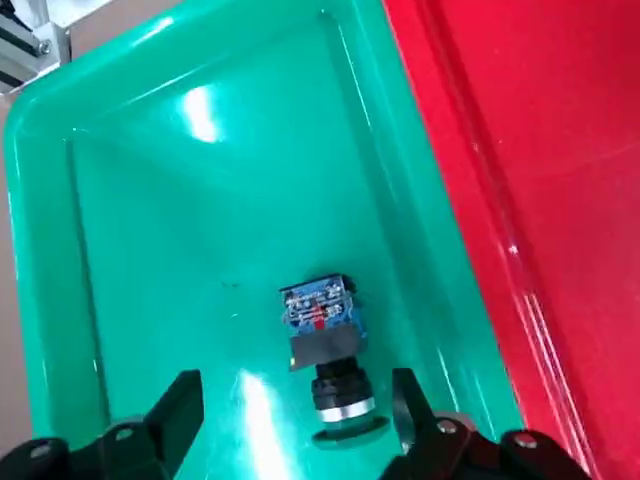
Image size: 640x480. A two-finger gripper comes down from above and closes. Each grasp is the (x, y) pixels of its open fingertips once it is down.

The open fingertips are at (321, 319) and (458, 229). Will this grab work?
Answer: No

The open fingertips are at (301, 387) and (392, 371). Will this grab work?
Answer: Yes

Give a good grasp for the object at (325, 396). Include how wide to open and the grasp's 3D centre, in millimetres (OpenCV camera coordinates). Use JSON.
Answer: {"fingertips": [[283, 365], [392, 346]], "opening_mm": 61, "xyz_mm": [8, 60, 204]}

